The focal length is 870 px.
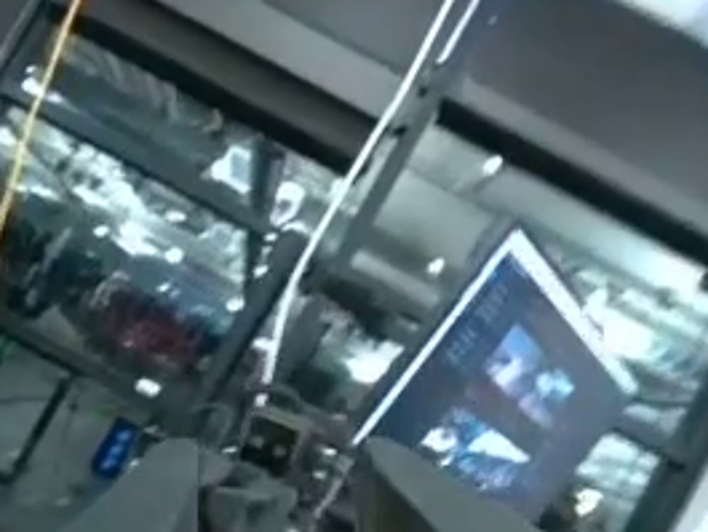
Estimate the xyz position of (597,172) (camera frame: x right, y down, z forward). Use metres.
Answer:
(0.792, -0.307, 3.144)

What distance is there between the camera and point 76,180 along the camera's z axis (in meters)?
3.405

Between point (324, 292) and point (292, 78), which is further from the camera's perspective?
point (292, 78)

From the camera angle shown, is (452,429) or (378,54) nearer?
(452,429)

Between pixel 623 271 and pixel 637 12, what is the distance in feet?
2.884

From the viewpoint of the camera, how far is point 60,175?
3390 mm

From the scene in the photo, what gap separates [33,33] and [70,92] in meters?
0.257

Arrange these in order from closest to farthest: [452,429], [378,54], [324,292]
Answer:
[452,429], [324,292], [378,54]

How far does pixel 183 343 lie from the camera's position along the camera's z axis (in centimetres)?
348.3

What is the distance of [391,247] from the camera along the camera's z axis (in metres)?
3.087

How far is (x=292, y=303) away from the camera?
1298mm

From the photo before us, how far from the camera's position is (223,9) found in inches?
121.33

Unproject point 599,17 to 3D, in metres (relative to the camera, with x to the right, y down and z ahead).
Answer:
(0.807, -0.836, 3.213)

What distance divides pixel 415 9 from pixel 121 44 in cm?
107.9

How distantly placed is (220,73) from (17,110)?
801 millimetres

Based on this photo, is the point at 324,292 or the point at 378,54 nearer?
the point at 324,292

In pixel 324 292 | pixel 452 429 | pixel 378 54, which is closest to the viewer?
pixel 452 429

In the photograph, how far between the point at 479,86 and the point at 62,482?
2283 millimetres

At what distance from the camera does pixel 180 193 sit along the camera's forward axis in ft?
11.179

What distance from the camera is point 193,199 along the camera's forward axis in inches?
132.24

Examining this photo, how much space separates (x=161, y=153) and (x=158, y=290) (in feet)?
1.817

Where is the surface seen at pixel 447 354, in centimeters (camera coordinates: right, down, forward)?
(11.4, 11.4, 114.5)

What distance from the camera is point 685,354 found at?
3.264m
